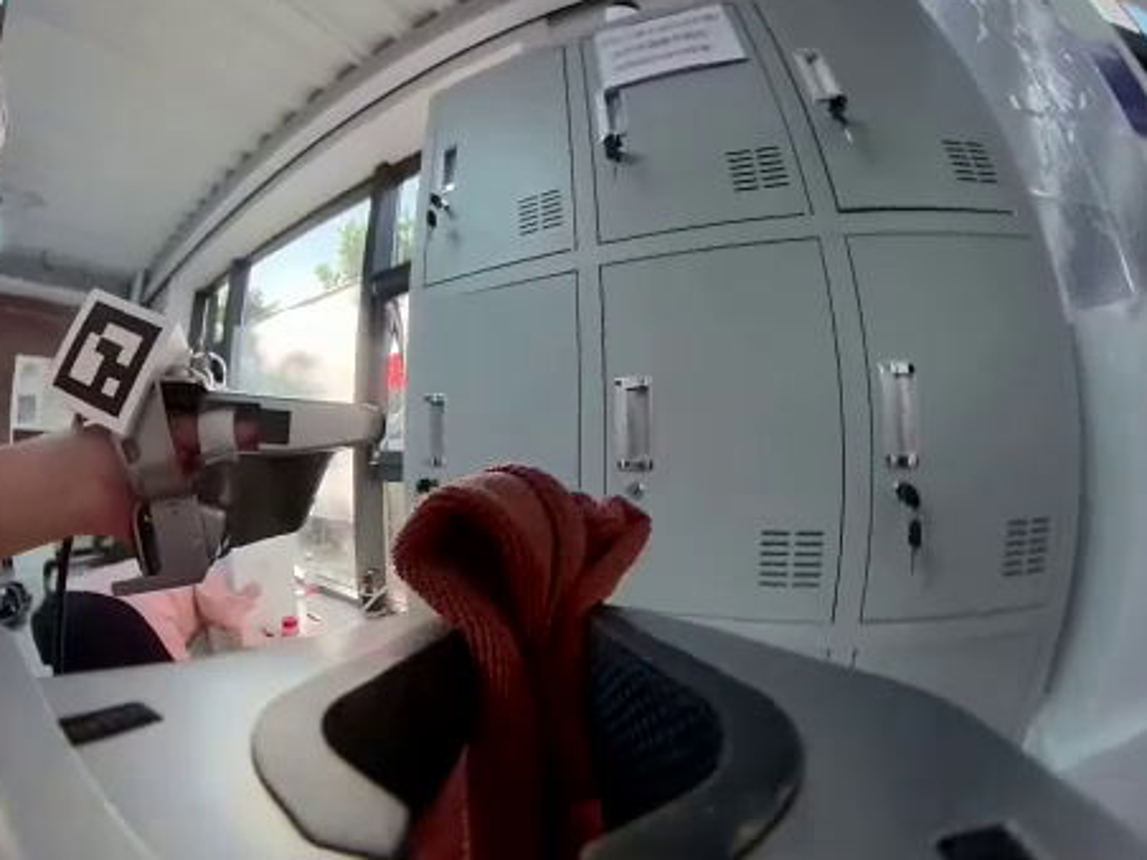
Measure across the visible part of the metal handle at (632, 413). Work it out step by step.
Real size ≈ 10.9 cm
Edge pixels: (631, 376), (634, 470)
Size in the image = √((634 - 631)² + (470 - 376)²) = 94 px
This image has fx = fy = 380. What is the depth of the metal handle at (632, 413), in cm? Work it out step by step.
Distance from the camera = focal length · real size / size in the image = 380 · 10.9 / 94 = 44.1 cm
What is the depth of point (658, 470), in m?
0.42
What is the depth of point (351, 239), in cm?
192.0
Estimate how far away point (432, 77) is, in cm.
129.0
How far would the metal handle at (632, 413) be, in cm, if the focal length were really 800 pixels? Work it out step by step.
Distance from the camera = focal length · real size / size in the image = 800 · 10.9 / 94 = 92.8 cm
